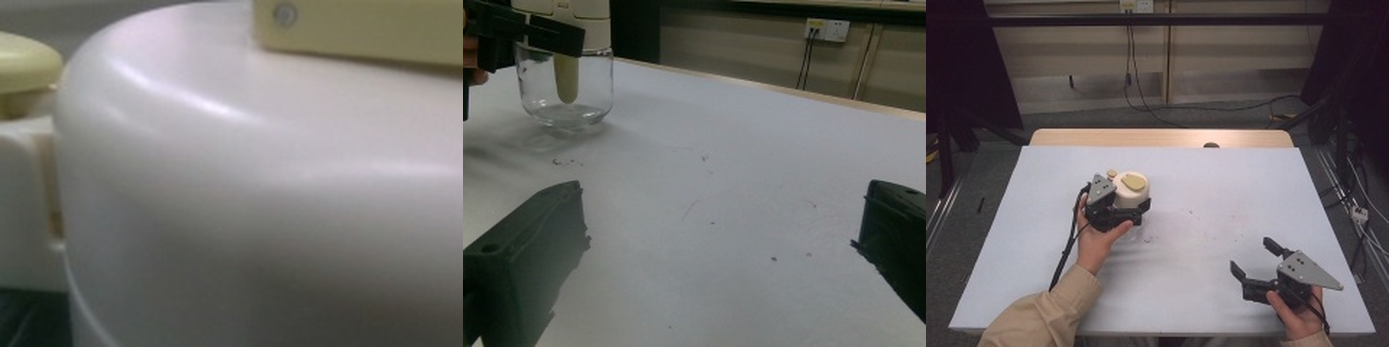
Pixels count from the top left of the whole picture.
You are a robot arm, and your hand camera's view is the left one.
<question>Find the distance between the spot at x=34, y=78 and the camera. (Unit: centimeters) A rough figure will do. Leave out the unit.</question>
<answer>7</answer>
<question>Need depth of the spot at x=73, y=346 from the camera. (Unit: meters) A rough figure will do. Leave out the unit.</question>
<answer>0.07</answer>
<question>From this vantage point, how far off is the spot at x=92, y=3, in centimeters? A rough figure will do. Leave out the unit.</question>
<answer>139</answer>
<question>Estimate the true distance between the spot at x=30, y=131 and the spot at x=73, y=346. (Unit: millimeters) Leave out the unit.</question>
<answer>30</answer>
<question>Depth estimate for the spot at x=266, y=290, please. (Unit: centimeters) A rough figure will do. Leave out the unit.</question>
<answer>4</answer>
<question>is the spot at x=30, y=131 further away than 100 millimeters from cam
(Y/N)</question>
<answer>N</answer>
